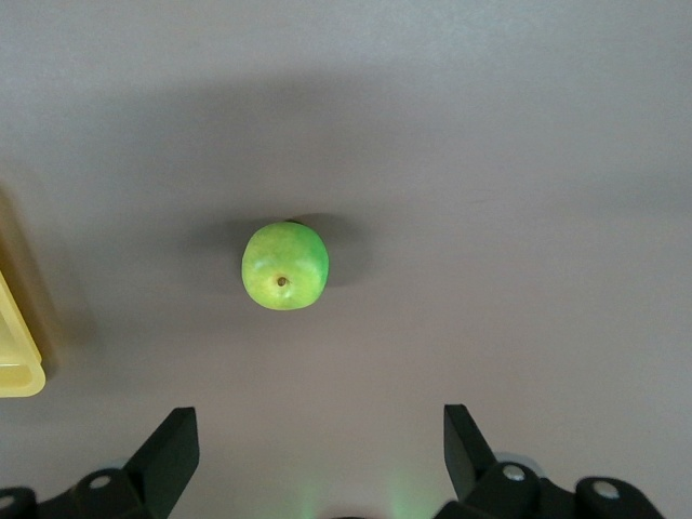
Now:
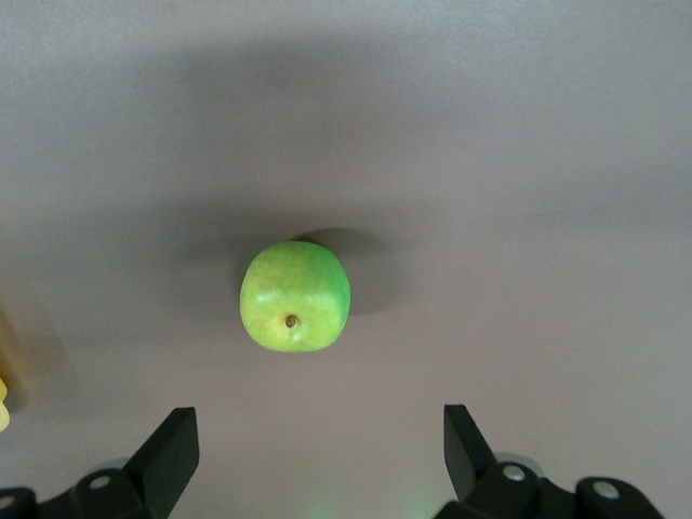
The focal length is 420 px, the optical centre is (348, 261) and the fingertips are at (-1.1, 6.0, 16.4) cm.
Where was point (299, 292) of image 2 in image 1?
[288, 256]
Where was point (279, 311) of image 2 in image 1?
[273, 273]
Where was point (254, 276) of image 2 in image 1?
[254, 245]
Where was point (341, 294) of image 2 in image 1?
[321, 260]
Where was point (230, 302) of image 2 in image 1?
[232, 276]
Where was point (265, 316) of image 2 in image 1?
[262, 276]
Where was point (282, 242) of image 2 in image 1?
[276, 223]
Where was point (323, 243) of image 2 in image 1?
[309, 225]
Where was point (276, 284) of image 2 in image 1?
[270, 251]
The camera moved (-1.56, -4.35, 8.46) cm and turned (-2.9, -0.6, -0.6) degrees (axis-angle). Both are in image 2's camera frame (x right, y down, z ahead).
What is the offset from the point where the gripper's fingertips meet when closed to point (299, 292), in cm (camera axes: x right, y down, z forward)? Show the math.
In image 1: (288, 256)
Lens distortion: small
Without the rotation = (288, 256) rotated by (2.9, 0.6, 0.6) degrees = (293, 234)
Shift in y = 234 - 292 = -58 px
Pixels from centre = 234 - 261 = -27 px
Depth = (focal length * move down - pixels from centre * move ahead) / shift = (420 * (-4.35) - (-27) * 8.46) / (-58) = (-1827 - (-228.42)) / (-58) = -1598.58 / (-58) = 27.6 cm
Right of the camera = (x - centre x) * depth / focal length = (299 - 348) * 27.6 / 420 = -3.2 cm
Down from the camera = (y - centre y) * depth / focal length = (292 - 261) * 27.6 / 420 = 2.0 cm
From the fingertips = (right, down, depth) - fingertips = (-3.2, 2.0, 27.6) - (-1.1, 6.0, 16.4) = (-2.1, -4.0, 11.2) cm
Would the fingertips close on that exact spot? no
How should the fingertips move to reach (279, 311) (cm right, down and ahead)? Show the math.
In image 1: (273, 273)
Lens distortion: small
Without the rotation = (273, 273) rotated by (2.9, 0.6, 0.6) degrees = (278, 251)
Shift in y = 251 - 311 = -60 px
Pixels from centre = 251 - 261 = -10 px
Depth = (focal length * move down - pixels from centre * move ahead) / shift = (420 * (-4.35) - (-10) * 8.46) / (-60) = (-1827 - (-84.6)) / (-60) = -1742.4 / (-60) = 29.0 cm
Right of the camera = (x - centre x) * depth / focal length = (279 - 348) * 29.0 / 420 = -4.8 cm
Down from the camera = (y - centre y) * depth / focal length = (311 - 261) * 29.0 / 420 = 3.5 cm
From the fingertips = (right, down, depth) - fingertips = (-4.8, 3.5, 29.0) - (-1.1, 6.0, 16.4) = (-3.7, -2.5, 12.6) cm
Would the fingertips close on that exact spot? no
